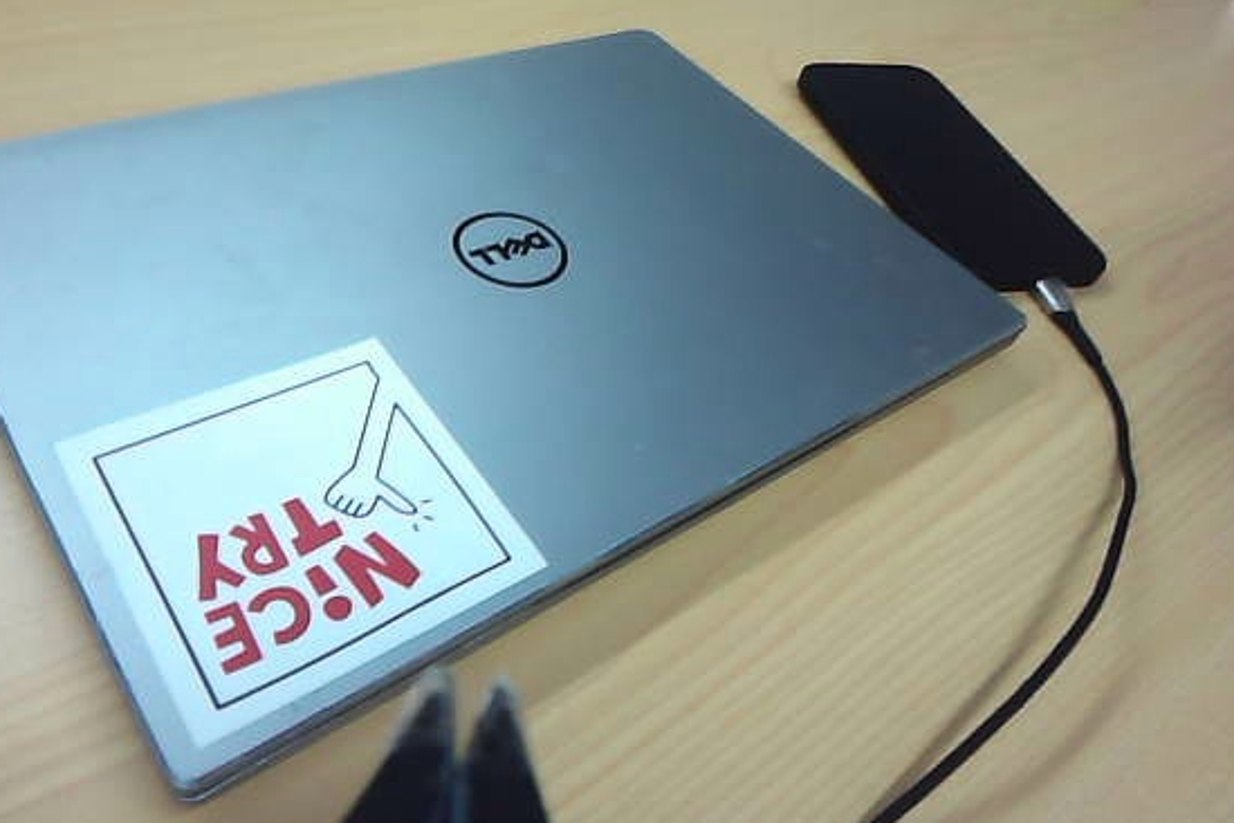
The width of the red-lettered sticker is ninety millimetres.
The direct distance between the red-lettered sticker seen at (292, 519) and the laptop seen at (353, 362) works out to fifty-seven millimetres.
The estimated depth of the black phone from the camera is four hundred seventy-one millimetres.
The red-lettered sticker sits two hundred fifty-four millimetres from the camera.
